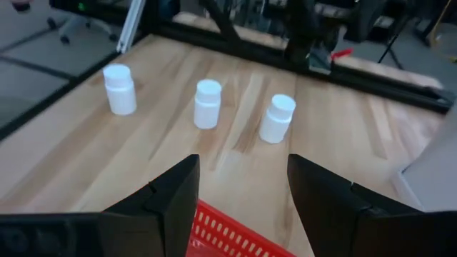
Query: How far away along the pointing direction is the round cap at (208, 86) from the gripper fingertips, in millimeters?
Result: 241 millimeters
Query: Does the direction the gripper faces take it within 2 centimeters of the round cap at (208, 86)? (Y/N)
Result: N
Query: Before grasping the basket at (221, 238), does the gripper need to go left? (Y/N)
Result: Y
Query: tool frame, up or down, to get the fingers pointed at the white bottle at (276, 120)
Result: Down
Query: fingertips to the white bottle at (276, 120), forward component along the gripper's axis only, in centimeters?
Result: 22.5 centimeters
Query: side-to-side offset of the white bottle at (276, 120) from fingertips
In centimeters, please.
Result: Right by 6.1 centimeters
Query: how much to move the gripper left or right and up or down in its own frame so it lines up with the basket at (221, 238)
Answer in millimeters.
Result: Left by 16 millimeters and down by 127 millimeters
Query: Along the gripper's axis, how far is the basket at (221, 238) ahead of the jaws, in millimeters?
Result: 80 millimeters
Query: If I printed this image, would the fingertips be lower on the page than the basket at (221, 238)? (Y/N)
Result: N
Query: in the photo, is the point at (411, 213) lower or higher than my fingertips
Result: Lower
